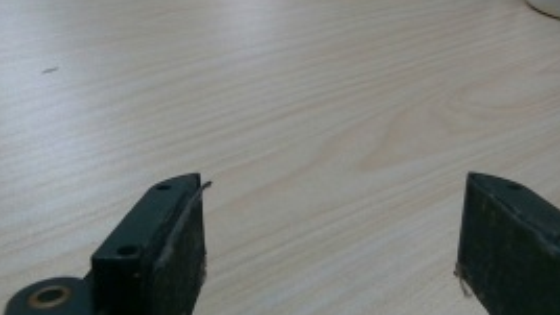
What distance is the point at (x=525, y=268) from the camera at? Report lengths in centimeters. Around 7.5 cm.
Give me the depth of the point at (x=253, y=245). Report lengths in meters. It's 0.163 m away.
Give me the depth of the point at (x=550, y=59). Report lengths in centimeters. Looks like 29.1 cm.
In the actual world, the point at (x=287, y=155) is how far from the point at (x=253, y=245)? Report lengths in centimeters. I get 5.5 cm.
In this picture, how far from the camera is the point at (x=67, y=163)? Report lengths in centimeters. About 19.8 cm.
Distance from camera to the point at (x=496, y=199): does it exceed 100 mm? No
